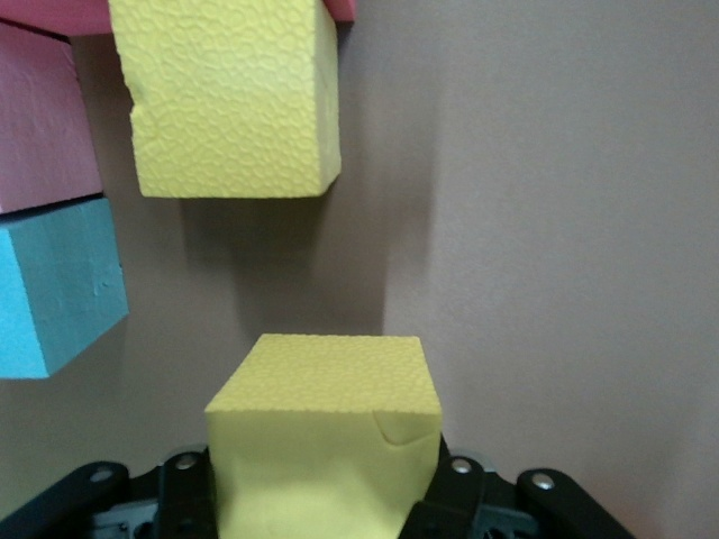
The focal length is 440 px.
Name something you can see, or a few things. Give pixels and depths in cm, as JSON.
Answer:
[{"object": "pink block", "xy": [43, 124], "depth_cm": 16.4}]

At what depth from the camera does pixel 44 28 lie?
0.167m

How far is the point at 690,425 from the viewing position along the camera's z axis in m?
0.227

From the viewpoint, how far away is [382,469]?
0.111 metres

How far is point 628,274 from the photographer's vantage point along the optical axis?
20.2 centimetres

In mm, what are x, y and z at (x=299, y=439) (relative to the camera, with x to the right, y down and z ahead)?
(-16, 42, 110)

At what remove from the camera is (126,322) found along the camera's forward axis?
21.9 cm

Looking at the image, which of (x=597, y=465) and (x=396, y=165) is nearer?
(x=396, y=165)

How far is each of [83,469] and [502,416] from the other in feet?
0.623

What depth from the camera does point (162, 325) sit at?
218 mm

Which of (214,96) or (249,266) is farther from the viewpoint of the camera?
(249,266)

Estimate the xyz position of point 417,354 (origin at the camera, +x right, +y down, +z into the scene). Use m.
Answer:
(0.018, 0.026, 0.142)

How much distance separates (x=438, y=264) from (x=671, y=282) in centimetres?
11.0

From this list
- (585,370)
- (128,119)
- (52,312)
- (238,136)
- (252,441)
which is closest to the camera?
(252,441)

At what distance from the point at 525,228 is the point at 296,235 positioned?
0.342 ft

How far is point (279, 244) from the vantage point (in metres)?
0.201

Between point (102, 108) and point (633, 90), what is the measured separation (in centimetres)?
22.4

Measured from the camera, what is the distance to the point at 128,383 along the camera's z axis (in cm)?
23.0
